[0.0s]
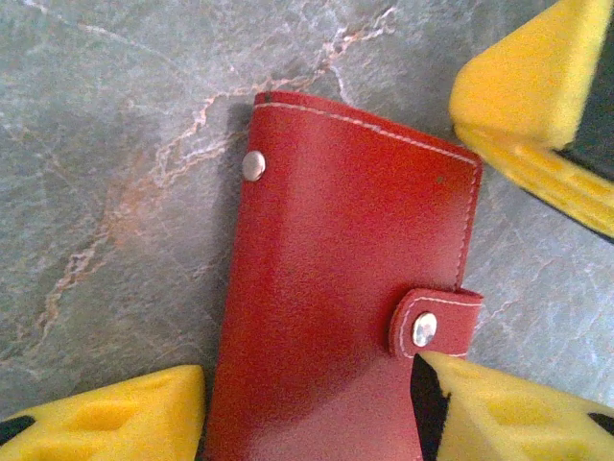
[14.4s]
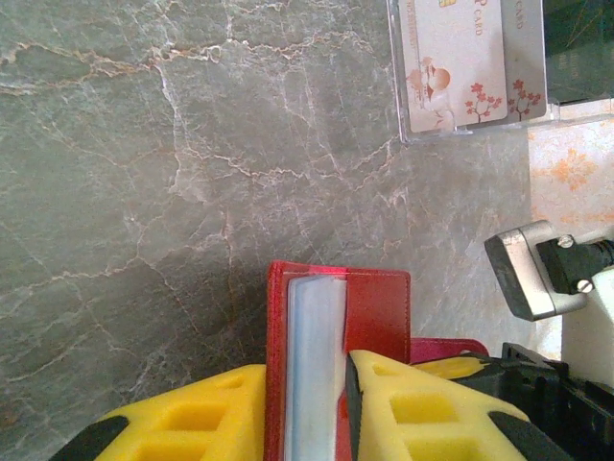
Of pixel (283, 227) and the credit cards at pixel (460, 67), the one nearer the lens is pixel (283, 227).
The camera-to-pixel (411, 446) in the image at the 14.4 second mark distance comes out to 55 millimeters.
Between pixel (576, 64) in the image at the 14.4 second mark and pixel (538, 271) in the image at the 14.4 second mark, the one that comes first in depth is pixel (538, 271) in the image at the 14.4 second mark.
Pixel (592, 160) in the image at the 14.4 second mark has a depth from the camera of 513 millimeters.
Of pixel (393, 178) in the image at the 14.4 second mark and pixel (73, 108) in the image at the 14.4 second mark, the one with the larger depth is pixel (393, 178) in the image at the 14.4 second mark.
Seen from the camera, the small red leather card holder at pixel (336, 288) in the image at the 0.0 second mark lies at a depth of 90 millimeters.
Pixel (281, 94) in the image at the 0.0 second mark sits 78 millimeters from the camera.
